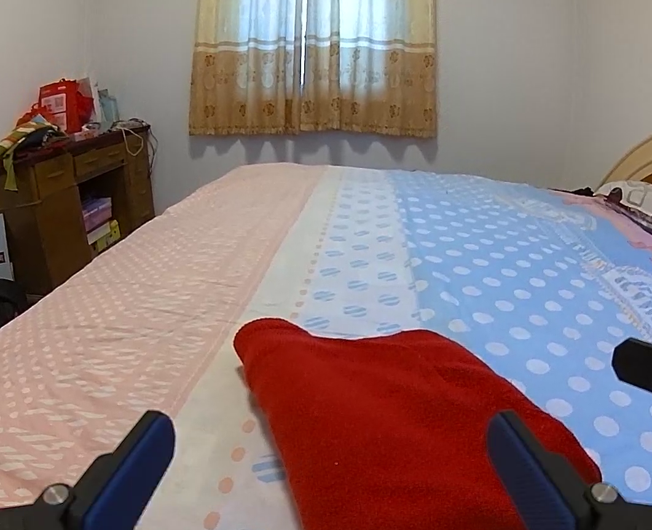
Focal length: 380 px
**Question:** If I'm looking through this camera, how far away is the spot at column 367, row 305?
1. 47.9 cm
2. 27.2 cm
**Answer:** 1

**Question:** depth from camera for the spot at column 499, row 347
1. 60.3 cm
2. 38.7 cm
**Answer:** 2

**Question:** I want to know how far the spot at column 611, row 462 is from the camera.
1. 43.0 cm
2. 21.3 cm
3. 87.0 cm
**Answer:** 2

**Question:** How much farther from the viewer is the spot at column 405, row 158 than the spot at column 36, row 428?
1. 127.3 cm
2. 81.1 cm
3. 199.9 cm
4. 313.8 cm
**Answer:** 3

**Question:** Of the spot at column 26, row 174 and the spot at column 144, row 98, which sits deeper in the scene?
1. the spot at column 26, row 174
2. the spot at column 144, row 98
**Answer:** 2

